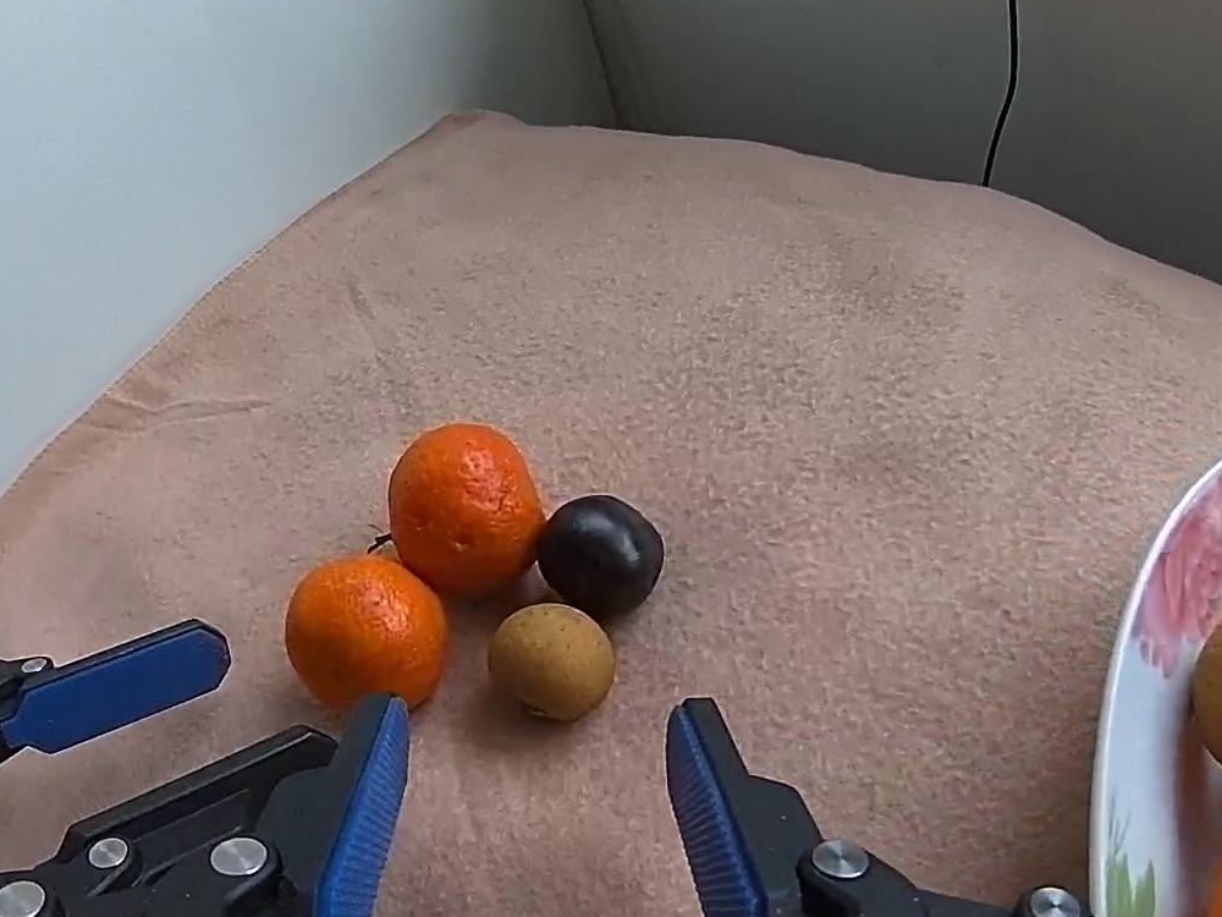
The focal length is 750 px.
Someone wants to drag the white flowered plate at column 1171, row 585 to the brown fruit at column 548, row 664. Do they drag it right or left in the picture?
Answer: Left
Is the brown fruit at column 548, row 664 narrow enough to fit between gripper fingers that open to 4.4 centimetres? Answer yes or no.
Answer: Yes
